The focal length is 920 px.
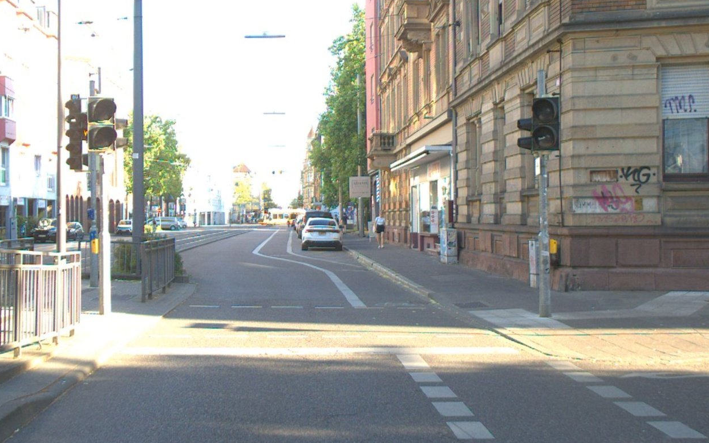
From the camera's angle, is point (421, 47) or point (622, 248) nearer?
point (622, 248)

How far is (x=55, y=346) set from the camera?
31.8ft

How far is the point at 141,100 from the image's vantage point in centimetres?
2144

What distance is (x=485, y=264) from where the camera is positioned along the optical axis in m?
24.5

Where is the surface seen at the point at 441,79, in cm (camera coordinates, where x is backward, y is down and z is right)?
(-3155, -463, 298)

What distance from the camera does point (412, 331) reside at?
11902mm

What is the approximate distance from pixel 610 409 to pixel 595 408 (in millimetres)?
113

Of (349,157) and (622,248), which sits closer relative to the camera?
(622,248)

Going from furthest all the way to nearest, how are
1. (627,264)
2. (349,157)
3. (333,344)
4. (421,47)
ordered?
(349,157) > (421,47) > (627,264) > (333,344)

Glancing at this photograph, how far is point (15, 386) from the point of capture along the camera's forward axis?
7490mm

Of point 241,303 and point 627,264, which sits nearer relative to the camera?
point 241,303

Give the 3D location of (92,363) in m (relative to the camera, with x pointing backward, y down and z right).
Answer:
(-8.88, 1.32, -2.55)

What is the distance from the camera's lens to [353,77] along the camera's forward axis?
6630 cm

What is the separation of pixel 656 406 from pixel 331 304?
9.12 meters

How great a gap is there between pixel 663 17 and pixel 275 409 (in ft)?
40.9

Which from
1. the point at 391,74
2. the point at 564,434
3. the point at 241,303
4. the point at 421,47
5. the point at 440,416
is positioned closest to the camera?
the point at 564,434

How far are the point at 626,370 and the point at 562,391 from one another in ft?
4.70

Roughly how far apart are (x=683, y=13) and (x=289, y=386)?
39.4ft

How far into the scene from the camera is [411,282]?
2120 cm

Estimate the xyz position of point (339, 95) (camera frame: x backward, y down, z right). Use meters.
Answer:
(-74.55, -9.74, -1.27)

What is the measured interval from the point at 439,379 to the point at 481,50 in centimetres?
1802

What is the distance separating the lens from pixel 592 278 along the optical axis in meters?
17.1

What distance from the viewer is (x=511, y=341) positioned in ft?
36.4
